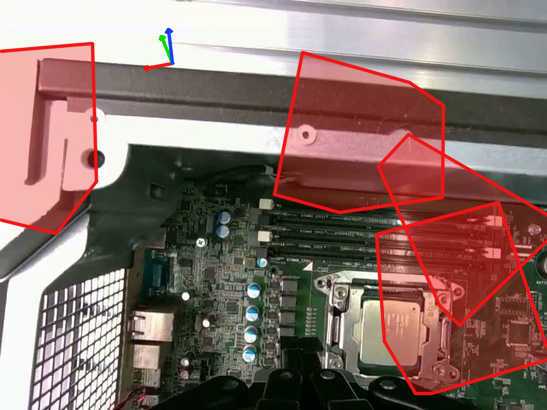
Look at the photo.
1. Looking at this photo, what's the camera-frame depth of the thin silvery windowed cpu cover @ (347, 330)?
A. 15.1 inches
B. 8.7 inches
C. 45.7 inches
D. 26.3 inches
B. 8.7 inches
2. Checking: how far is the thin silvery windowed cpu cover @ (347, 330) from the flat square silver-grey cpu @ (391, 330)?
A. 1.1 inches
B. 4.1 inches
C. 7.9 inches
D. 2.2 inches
A. 1.1 inches
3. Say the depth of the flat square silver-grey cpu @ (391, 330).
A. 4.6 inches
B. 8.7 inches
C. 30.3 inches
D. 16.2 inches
B. 8.7 inches
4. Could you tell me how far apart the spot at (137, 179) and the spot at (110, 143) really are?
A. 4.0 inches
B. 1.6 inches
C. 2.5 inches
B. 1.6 inches
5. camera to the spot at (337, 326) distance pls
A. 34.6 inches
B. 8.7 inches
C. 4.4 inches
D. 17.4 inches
B. 8.7 inches
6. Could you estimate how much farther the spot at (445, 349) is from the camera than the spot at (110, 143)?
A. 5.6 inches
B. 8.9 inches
A. 5.6 inches
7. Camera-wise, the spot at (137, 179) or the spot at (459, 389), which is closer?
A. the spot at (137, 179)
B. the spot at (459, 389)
A. the spot at (137, 179)
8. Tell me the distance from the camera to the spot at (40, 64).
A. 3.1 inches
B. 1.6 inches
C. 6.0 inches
A. 3.1 inches
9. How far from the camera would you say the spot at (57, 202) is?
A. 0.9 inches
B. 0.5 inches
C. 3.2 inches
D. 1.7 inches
C. 3.2 inches
